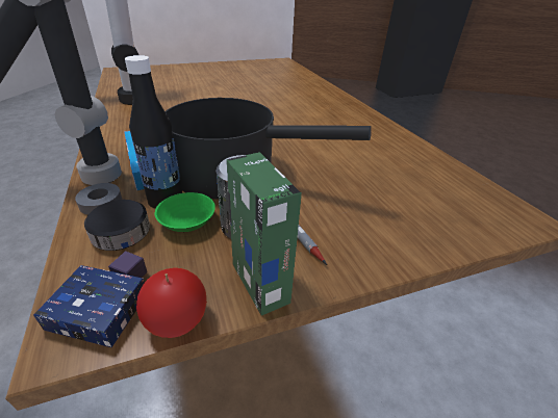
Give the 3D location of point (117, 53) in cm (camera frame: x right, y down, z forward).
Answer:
(-42.8, -41.2, 83.0)

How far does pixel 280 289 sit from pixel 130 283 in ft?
0.575

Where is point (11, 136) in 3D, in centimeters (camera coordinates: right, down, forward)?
(-189.9, -51.4, 222.5)

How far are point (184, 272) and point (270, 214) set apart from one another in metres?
0.126

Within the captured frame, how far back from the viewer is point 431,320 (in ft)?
3.902

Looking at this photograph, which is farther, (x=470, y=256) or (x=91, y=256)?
(x=470, y=256)

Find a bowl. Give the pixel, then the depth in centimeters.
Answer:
(184,211), 52.7 centimeters

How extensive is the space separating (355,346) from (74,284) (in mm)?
951

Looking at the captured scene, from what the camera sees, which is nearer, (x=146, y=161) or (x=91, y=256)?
(x=91, y=256)

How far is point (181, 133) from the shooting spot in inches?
25.18

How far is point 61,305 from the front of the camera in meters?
0.347

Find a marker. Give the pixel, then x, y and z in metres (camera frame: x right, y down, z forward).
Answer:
[309, 244], at (0.043, 0.051, 0.463)

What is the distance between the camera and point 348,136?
49.0 centimetres

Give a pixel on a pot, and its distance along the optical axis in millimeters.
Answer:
(229, 124), 681 millimeters

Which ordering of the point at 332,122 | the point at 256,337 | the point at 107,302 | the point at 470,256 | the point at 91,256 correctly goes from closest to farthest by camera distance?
the point at 107,302, the point at 256,337, the point at 91,256, the point at 470,256, the point at 332,122

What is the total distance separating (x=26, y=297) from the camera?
3.875 ft

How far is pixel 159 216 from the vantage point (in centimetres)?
48.9

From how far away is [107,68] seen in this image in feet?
4.021

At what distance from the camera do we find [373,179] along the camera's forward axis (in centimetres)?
63.8

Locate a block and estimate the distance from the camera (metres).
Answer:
(129, 265), 0.396 metres

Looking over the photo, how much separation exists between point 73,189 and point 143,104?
249 mm
